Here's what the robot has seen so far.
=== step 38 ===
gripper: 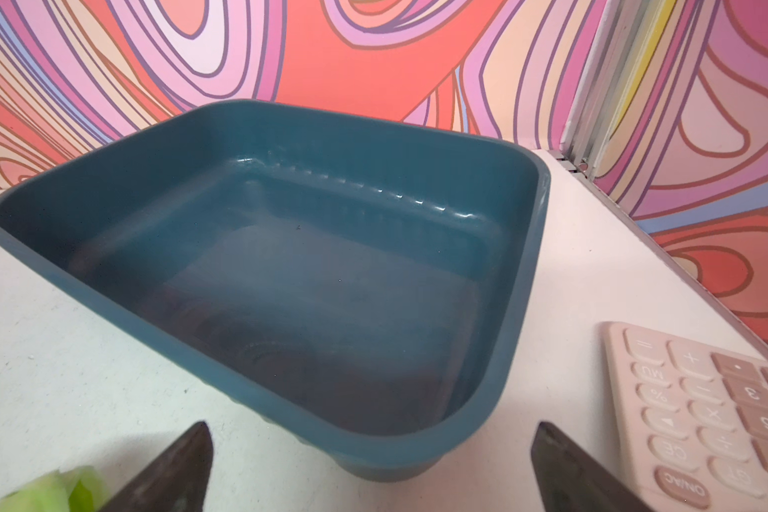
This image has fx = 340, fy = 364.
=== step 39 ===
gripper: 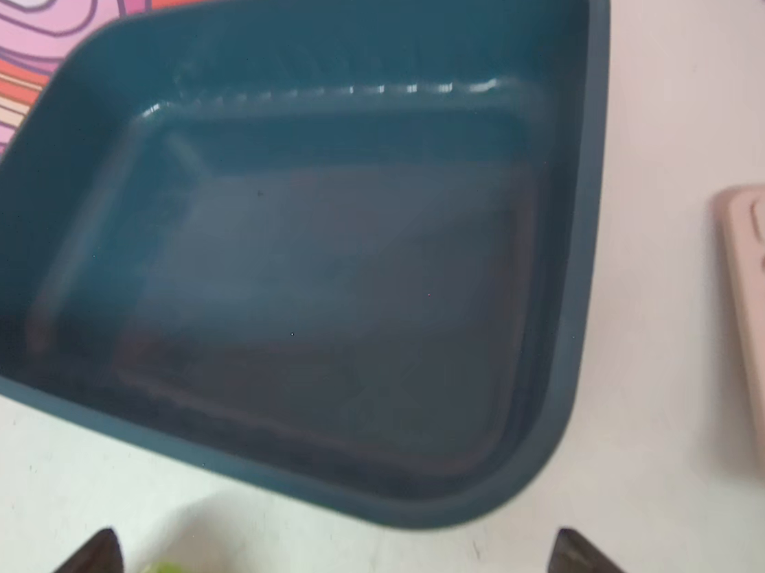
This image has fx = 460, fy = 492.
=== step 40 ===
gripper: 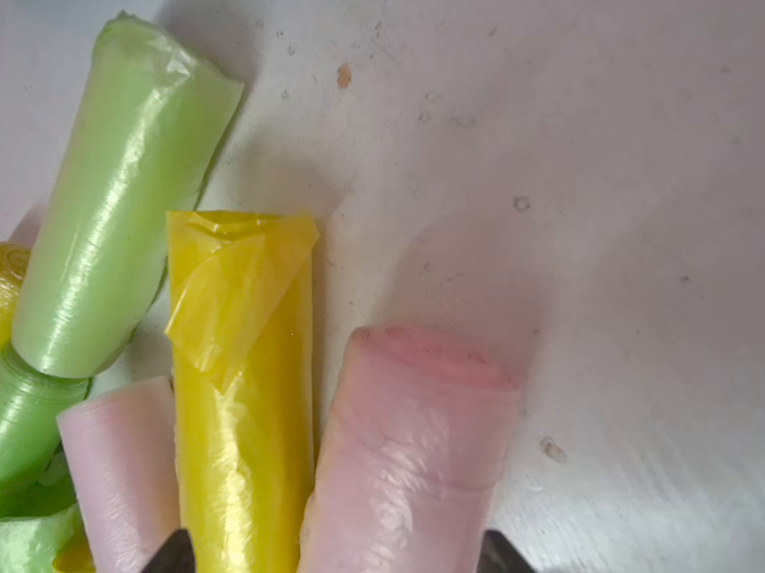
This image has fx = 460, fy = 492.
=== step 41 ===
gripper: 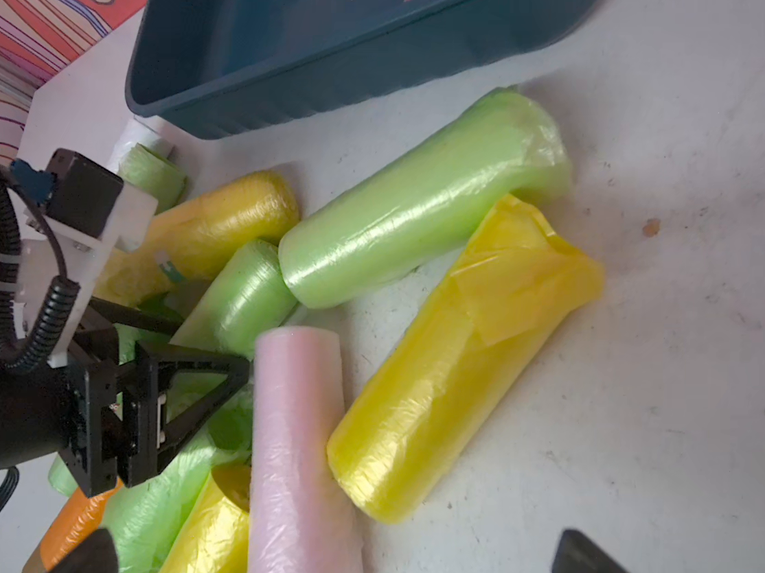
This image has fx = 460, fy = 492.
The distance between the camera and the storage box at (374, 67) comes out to 10.8 inches.
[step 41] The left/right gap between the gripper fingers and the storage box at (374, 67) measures 0.8 inches right.
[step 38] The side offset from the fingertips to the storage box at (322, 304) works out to 1.4 inches left.
